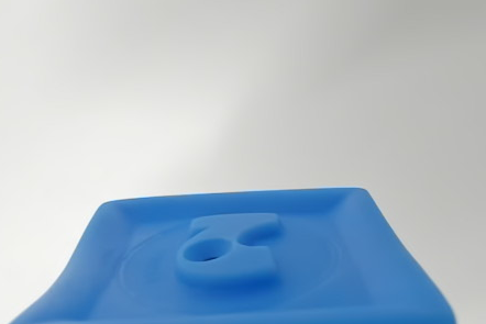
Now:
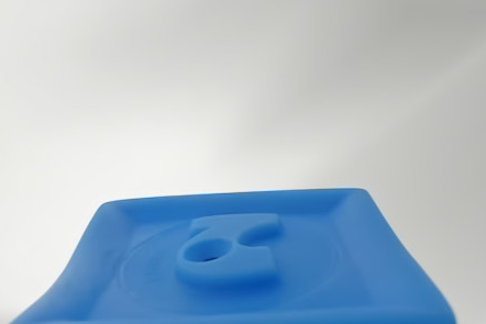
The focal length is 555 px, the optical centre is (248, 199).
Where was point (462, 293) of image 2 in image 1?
out of view
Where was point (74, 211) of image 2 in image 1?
out of view
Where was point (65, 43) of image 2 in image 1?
out of view
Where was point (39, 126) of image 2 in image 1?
out of view
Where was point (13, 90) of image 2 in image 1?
out of view
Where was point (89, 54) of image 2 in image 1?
out of view
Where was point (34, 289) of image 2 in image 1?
out of view
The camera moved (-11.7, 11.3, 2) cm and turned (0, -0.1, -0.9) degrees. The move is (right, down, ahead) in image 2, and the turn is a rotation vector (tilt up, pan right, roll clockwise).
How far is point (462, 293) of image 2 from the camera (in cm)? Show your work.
Same point in image 1: out of view, so can't triangulate
Depth by eye ≈ 29.4 cm
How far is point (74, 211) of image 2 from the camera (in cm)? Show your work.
Same point in image 1: out of view, so can't triangulate
Depth by eye ≈ 28.3 cm
